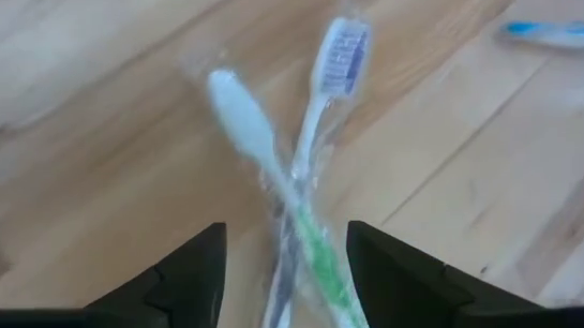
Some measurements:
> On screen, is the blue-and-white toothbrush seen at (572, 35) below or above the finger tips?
above
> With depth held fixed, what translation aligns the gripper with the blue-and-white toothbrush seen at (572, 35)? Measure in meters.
0.167 to the right; 0.060 up
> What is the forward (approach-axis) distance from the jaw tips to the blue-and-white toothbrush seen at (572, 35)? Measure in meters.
0.113
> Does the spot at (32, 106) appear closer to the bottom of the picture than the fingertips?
no
